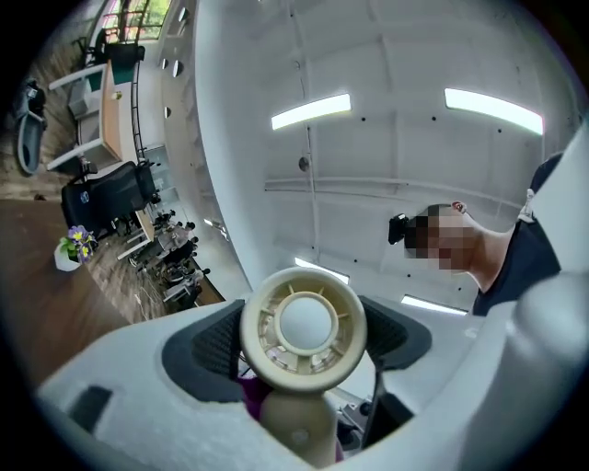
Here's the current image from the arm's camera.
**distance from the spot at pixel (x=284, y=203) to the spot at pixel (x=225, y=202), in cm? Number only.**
134.9

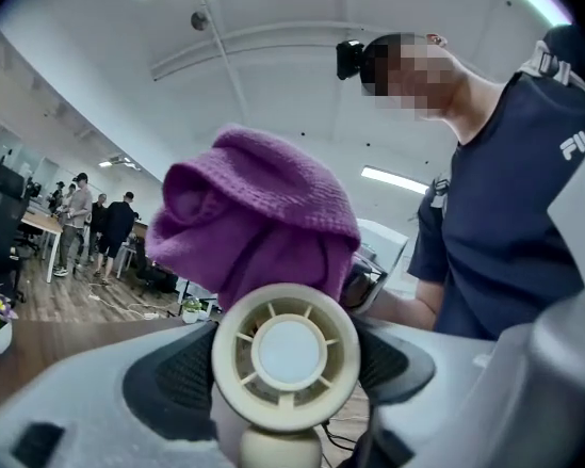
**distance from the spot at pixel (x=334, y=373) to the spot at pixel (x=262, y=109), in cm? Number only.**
296.7

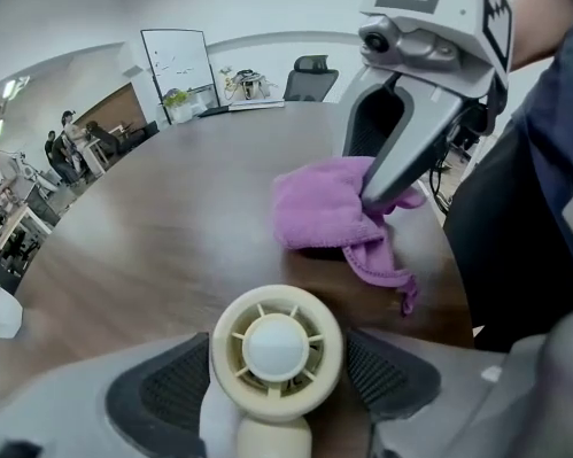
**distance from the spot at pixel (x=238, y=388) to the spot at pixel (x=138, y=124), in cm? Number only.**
462.7

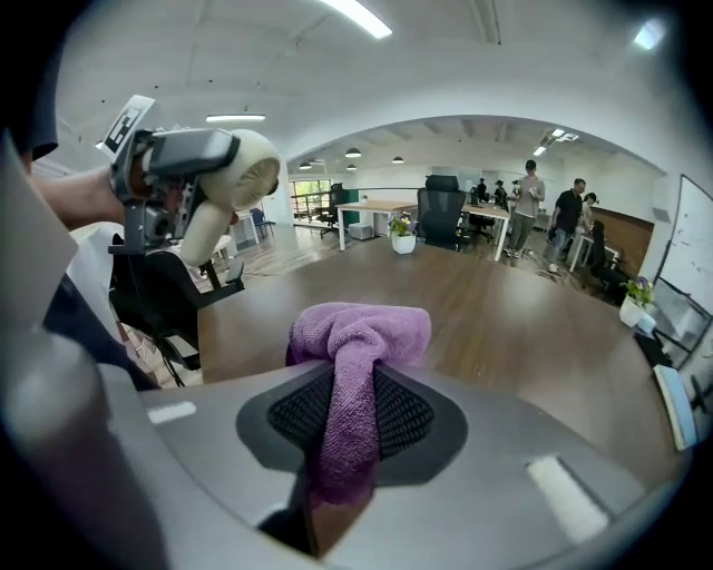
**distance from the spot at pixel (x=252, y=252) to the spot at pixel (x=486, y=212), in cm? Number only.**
436.6

